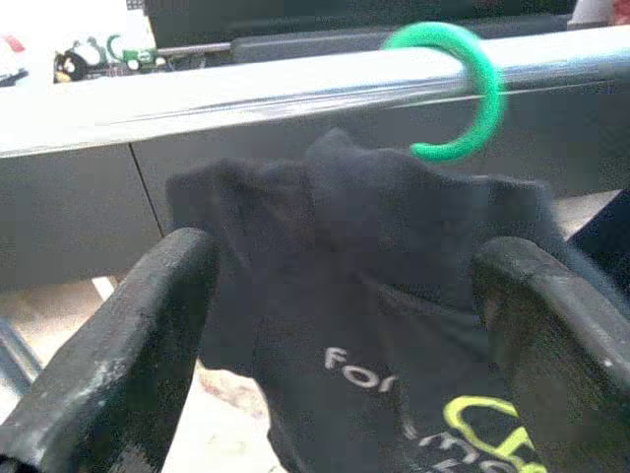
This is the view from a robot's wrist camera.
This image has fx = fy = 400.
> I'd like the distance from the camera to the shirt at (395, 296). [centimetres] Tell me briefly.
About 14 centimeters.
> farther from camera: the spot at pixel (265, 238) than the spot at pixel (129, 457)? Answer yes or no.
Yes
> Tell me the distance from the viewpoint to the spot at pixel (596, 423). [centimetres] Answer in a sentence.
I'd estimate 6 centimeters.
